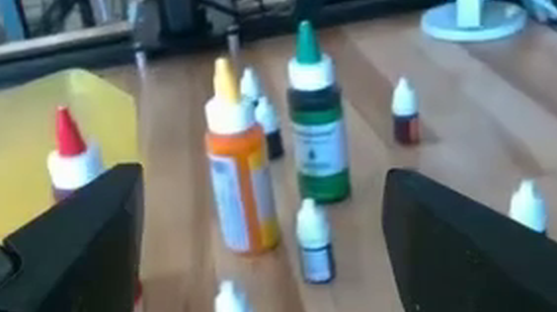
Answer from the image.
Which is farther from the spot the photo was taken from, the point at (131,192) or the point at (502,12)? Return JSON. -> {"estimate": "point at (502,12)"}
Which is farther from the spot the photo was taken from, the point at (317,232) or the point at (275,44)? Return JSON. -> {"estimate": "point at (275,44)"}
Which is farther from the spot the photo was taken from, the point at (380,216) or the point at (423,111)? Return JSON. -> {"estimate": "point at (423,111)"}
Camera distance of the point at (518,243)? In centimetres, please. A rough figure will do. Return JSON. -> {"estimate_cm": 8}
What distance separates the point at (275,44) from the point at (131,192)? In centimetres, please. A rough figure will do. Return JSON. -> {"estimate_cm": 65}
